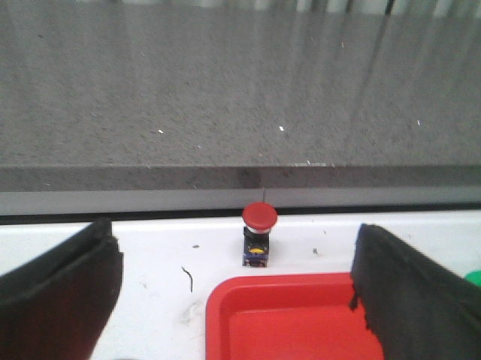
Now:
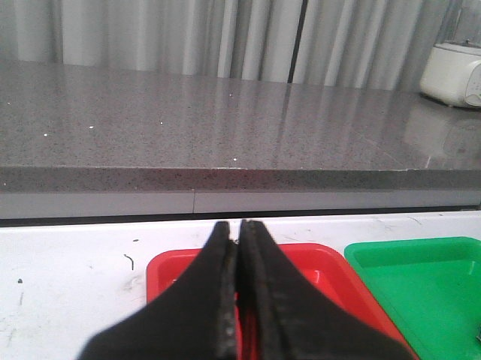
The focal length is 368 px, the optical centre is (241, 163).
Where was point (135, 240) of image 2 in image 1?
[195, 246]
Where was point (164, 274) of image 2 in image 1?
[226, 311]
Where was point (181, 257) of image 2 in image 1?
[247, 288]
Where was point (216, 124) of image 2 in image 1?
[294, 89]
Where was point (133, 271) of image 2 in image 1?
[192, 293]
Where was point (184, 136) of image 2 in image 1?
[254, 111]
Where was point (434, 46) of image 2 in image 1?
out of view
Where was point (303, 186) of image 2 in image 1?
[407, 185]
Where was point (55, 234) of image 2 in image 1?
hidden
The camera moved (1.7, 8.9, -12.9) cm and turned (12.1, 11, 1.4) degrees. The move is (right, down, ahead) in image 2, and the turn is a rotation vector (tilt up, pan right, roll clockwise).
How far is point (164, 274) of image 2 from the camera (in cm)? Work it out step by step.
Same point in image 1: (226, 311)
Lens distortion: small
Corrected for the turn = (226, 311) rotated by (-12.1, -11, -1.4) degrees = (152, 419)
Disparity in y = 419 - 274 = 145 px
Pixels from centre = 419 - 163 = 256 px
Depth = (focal length * move down - pixels from centre * move ahead) / disparity = (368 * 8.9 - 256 * (-12.9)) / 145 = (3275.2 - (-3302.4)) / 145 = 6577.6 / 145 = 45.4 cm
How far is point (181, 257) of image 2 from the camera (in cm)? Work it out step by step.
Same point in image 1: (247, 288)
Lens distortion: small
Corrected for the turn = (247, 288) rotated by (-12.1, -11, -1.4) degrees = (177, 387)
Disparity in y = 387 - 257 = 130 px
Pixels from centre = 387 - 163 = 224 px
Depth = (focal length * move down - pixels from centre * move ahead) / disparity = (368 * 8.9 - 224 * (-12.9)) / 130 = (3275.2 - (-2889.6)) / 130 = 6164.8 / 130 = 47.4 cm
